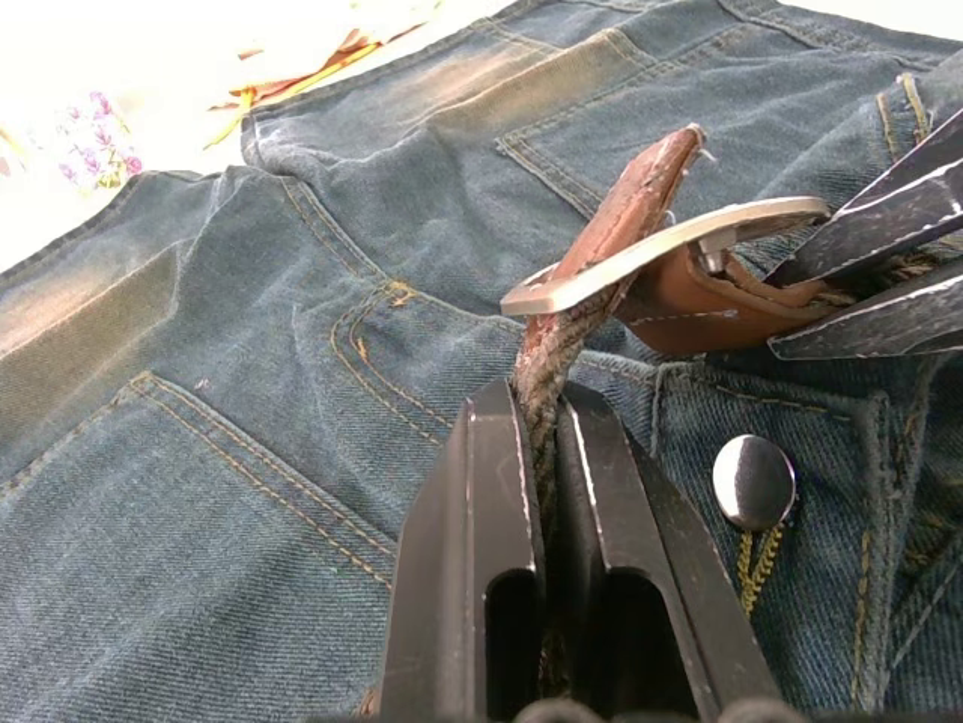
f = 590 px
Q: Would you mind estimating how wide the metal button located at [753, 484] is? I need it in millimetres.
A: 14 millimetres
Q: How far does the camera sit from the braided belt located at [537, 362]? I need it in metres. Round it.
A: 0.08 metres
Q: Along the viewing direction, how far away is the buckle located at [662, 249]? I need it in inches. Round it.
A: 3 inches
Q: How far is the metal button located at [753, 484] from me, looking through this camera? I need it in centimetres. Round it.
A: 10 centimetres
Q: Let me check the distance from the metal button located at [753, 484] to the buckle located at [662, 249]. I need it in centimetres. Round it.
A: 5 centimetres
